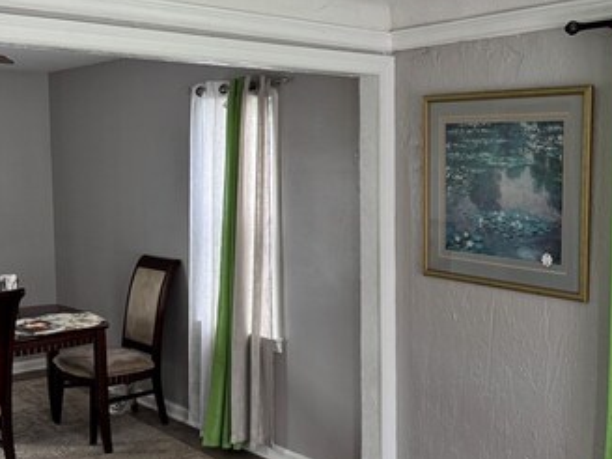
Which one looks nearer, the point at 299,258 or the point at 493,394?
the point at 493,394

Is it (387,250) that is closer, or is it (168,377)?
(387,250)

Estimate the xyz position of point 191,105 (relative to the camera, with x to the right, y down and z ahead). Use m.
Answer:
(-0.67, -0.73, 4.96)

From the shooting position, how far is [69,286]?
6.61 meters

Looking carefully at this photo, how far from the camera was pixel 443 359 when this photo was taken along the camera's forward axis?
3505 millimetres

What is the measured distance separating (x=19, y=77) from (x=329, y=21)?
3864 millimetres

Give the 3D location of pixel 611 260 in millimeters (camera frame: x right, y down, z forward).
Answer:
(1061, 107, 2823)

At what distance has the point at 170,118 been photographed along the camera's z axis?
17.2 feet

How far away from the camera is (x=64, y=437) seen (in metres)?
5.00

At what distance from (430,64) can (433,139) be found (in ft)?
1.04

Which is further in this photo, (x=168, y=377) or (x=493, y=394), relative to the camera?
(x=168, y=377)

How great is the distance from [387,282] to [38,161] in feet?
12.9

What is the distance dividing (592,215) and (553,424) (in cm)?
81

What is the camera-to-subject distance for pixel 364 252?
377 centimetres

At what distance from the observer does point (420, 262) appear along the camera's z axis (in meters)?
3.56

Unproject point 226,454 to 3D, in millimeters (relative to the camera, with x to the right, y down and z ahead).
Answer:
(-434, 1246, 4675)

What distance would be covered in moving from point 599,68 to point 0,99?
4948mm

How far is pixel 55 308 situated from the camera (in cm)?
518

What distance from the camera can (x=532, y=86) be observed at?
303cm

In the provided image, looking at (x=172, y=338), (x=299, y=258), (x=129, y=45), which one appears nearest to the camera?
(x=129, y=45)

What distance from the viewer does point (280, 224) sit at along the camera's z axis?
444cm

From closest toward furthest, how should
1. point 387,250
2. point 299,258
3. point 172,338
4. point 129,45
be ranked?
point 129,45 → point 387,250 → point 299,258 → point 172,338

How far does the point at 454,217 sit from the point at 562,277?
22.3 inches
